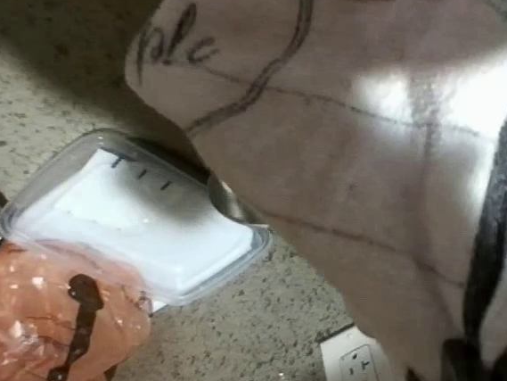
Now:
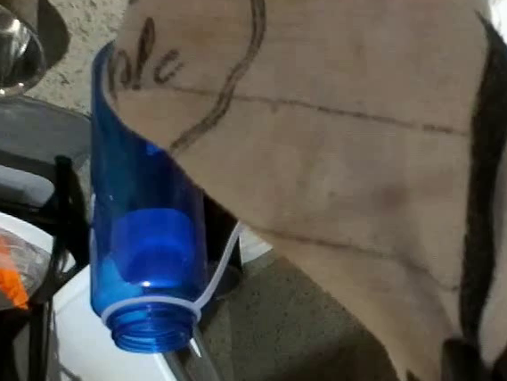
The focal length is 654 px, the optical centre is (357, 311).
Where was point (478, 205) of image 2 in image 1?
moved
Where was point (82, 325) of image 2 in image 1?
out of view
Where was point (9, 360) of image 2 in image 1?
out of view
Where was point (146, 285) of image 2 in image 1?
out of view
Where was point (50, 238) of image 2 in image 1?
out of view
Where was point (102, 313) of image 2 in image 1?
out of view
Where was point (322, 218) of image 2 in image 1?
moved
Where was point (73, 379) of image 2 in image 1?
out of view
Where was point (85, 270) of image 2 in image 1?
out of view
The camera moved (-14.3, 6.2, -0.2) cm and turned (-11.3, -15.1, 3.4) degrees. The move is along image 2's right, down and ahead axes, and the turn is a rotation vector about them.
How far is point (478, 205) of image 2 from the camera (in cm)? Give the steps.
Match in image 1: it moved, so can't triangulate
Depth by eye: about 15.8 cm
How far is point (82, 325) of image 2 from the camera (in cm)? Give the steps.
Match in image 1: out of view, so can't triangulate
Depth by eye: about 68.3 cm
